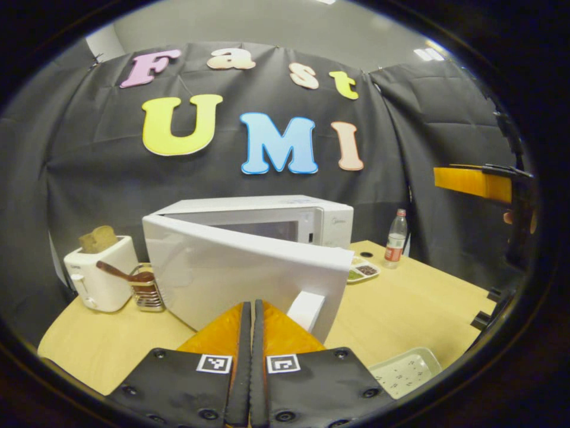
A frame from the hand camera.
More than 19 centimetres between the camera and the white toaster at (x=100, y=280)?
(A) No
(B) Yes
(B) Yes
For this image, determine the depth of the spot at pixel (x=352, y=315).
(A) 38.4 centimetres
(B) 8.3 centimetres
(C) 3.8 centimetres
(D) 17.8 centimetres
(A) 38.4 centimetres
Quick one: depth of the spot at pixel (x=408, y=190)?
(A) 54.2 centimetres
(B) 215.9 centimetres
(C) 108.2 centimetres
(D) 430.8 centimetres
(C) 108.2 centimetres
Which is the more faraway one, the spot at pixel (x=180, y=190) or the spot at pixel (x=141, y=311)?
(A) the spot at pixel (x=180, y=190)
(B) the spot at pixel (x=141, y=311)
(A) the spot at pixel (x=180, y=190)
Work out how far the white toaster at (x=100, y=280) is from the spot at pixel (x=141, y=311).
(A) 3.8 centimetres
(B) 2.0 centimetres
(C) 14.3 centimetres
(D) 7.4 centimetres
(C) 14.3 centimetres
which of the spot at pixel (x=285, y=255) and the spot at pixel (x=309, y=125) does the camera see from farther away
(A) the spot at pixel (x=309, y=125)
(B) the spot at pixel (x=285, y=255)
(A) the spot at pixel (x=309, y=125)
